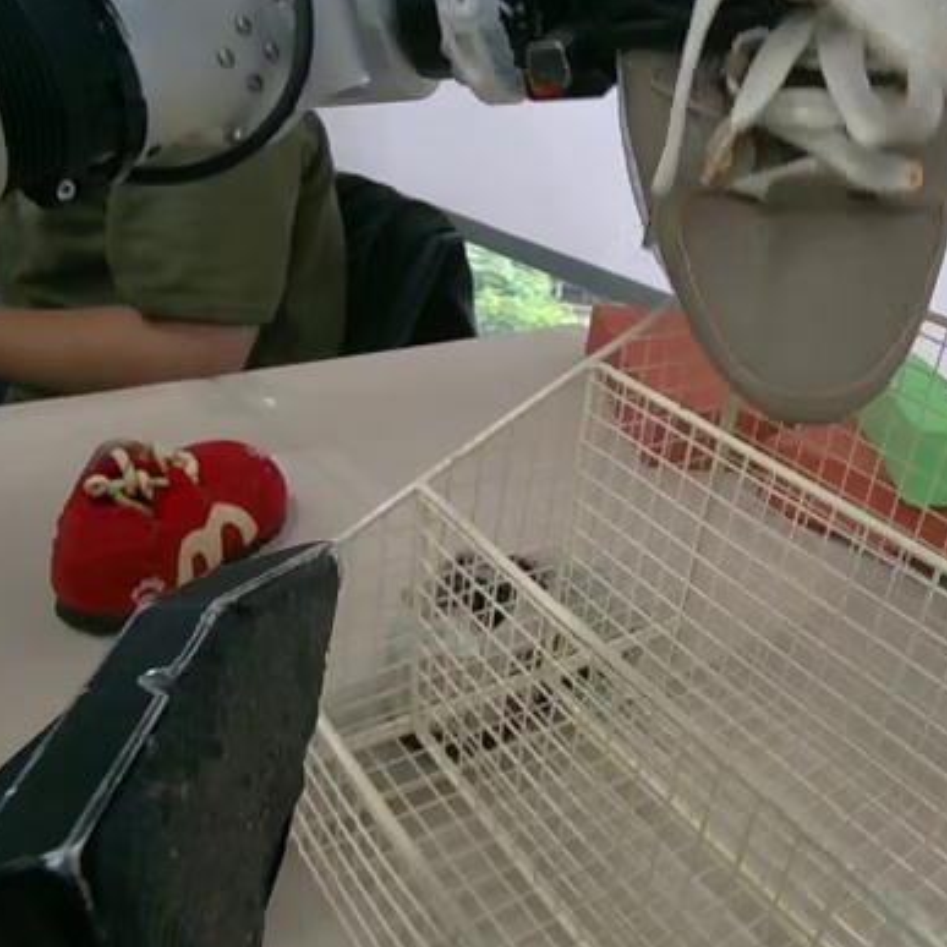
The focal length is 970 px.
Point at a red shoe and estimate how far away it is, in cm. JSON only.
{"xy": [152, 519], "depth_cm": 42.0}
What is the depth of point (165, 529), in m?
0.420
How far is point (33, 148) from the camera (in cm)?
25.3
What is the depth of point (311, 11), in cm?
29.1
